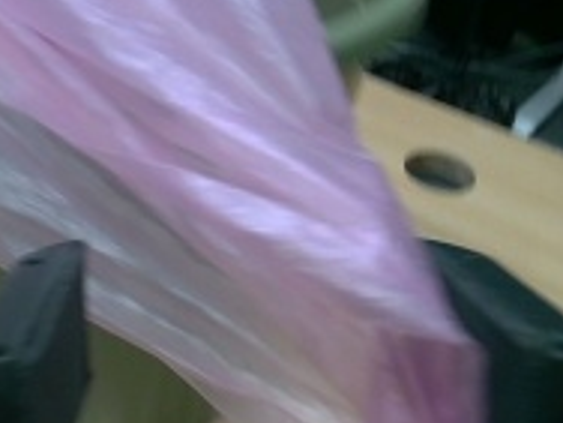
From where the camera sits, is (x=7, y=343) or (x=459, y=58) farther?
(x=459, y=58)

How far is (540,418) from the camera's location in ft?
0.25

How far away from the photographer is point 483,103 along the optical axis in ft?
5.55

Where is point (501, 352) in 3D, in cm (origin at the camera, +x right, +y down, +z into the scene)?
(2.6, 1.7, 8.2)

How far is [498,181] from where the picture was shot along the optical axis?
1.562 ft

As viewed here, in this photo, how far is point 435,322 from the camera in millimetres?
84

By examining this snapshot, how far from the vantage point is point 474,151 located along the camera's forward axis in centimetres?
50.1

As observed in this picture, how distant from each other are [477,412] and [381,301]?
19 mm

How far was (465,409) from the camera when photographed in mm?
86

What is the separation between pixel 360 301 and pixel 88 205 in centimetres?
6.0

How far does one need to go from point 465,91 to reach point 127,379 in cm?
161.2

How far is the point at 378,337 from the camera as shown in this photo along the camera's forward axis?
8.6cm

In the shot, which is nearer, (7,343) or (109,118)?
(7,343)

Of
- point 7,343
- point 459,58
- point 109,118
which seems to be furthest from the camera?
point 459,58

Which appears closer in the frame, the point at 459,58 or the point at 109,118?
the point at 109,118

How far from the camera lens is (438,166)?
48.2cm

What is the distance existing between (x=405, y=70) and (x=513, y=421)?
1.93m

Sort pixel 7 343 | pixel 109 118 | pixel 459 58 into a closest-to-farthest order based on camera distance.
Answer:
1. pixel 7 343
2. pixel 109 118
3. pixel 459 58

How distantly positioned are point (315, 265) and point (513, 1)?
1.99 m

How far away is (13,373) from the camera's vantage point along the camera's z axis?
2.59 inches

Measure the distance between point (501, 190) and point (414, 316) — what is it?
407 millimetres

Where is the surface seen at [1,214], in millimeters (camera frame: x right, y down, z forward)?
(-60, 1, 132)

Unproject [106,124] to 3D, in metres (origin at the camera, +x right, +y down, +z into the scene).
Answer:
(-0.030, -0.015, 0.108)
